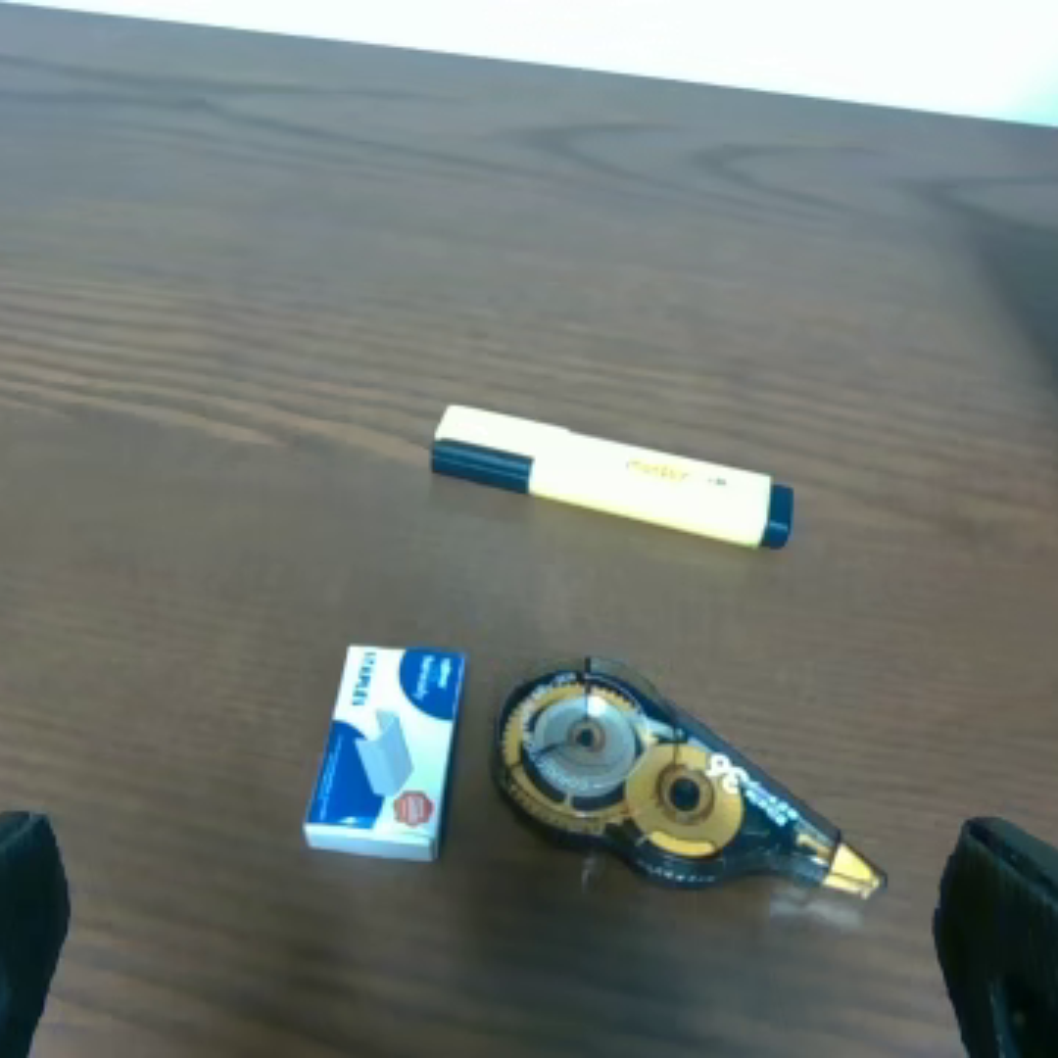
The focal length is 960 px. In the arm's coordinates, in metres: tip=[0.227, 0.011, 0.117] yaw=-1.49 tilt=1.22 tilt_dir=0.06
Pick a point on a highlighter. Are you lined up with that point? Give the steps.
Highlighter: pixel (509, 454)
Going straight down, the gripper lands: below the picture
Error right in the picture ≈ 0.012 m
Error up in the picture ≈ 0.190 m
Picture right, in the arm's axes = (cos(yaw), sin(yaw)) = (cos(-1.49), sin(-1.49)) = (0.081, -0.997)
Picture up, in the arm's axes = (-sin(yaw), cos(yaw)) = (0.997, 0.081)
Move = error right · picture right + error up · picture up = 0.012 · (0.081, -0.997) + 0.190 · (0.997, 0.081) = (0.190, 0.003) m
Goal = tip + move = (0.227, 0.011) + (0.190, 0.003) = (0.417, 0.014) m
Distance to move = √(0.190² + 0.003²) = 0.190 m
Lined up (within 0.02 m)? 0.190 ≥ 0.02, so no
